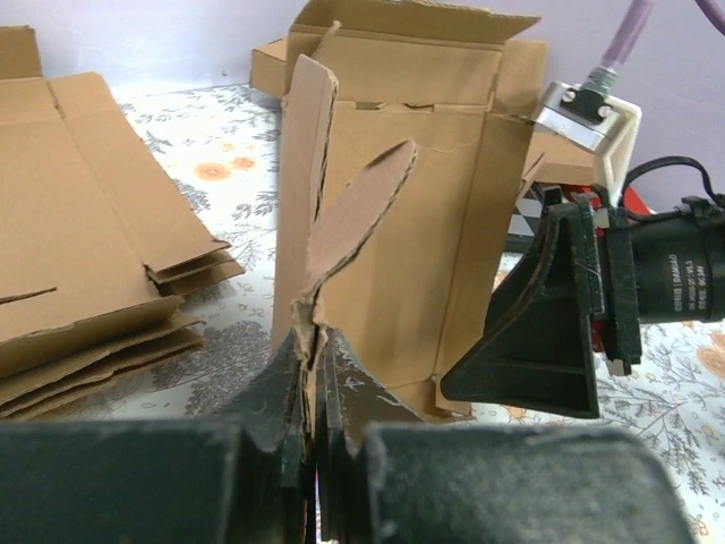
1. Tell me the distance between the camera and the spot at (692, 294). Answer in a sentence.
The photo places the spot at (692, 294) at a depth of 24.5 cm.
2. Given the spot at (421, 58) and the spot at (79, 56), return the one closer to the camera. Answer in a sentence.
Of the spot at (79, 56) and the spot at (421, 58), the one nearer the lens is the spot at (421, 58).
3. How far away does the spot at (297, 438) sit from the point where this was shot? Answer in a sentence.
The camera sees the spot at (297, 438) at a depth of 7.1 cm.
4. Tell me the distance from the viewpoint to the spot at (535, 357). Answer in a sentence.
Relative to the camera, the spot at (535, 357) sits at a depth of 24.9 cm.
5. How far into the scene is the spot at (179, 103), counting from the camera? Answer in a sentence.
Measured from the camera, the spot at (179, 103) is 60.2 cm away.
6. What's the depth of the spot at (139, 408) in this frame? Answer in a sentence.
In camera coordinates, the spot at (139, 408) has a depth of 29.9 cm.
7. In the actual world, the spot at (79, 56) is how far from the spot at (297, 438)? Answer in a sentence.
Taking depth into account, the spot at (79, 56) and the spot at (297, 438) are 62.6 cm apart.
8. How far does the spot at (692, 294) sit from the spot at (139, 408)? Answer in a sentence.
The 3D distance between the spot at (139, 408) and the spot at (692, 294) comes to 31.5 cm.
